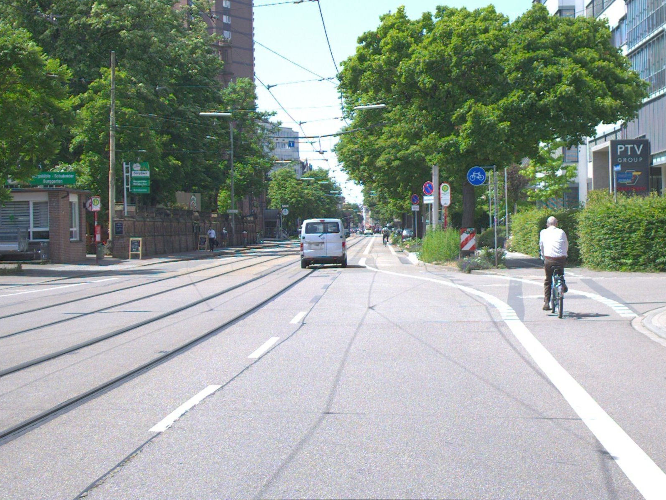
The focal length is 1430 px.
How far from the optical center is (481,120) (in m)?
44.8

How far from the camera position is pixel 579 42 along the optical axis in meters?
47.8

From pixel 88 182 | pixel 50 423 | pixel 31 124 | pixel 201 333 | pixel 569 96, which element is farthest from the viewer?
pixel 88 182

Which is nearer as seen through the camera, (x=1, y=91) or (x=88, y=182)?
(x=1, y=91)

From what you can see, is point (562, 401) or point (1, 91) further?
point (1, 91)

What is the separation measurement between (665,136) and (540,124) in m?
28.4

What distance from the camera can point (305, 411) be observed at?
1186 cm

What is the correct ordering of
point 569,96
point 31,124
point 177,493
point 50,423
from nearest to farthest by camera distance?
point 177,493 → point 50,423 → point 569,96 → point 31,124

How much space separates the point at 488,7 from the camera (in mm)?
50192

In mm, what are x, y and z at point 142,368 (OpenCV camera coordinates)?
(-2064, 1276, 15544)

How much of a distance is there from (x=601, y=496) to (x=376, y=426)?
3078mm

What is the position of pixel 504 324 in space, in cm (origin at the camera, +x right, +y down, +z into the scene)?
(263, 113, 2188)

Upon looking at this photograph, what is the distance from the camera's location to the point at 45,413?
11831mm

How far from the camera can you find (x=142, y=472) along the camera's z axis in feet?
29.4

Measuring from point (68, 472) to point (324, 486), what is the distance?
1640mm

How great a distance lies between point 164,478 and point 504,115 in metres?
36.7

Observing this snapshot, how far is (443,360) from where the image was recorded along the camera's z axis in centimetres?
1648

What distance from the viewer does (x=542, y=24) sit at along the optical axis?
156 feet

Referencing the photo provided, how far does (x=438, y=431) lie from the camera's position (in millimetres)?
10844

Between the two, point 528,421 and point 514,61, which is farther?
point 514,61

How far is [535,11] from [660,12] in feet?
84.2

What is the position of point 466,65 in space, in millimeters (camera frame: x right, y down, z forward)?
(4369, -5968, 46455)

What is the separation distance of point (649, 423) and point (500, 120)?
3333cm
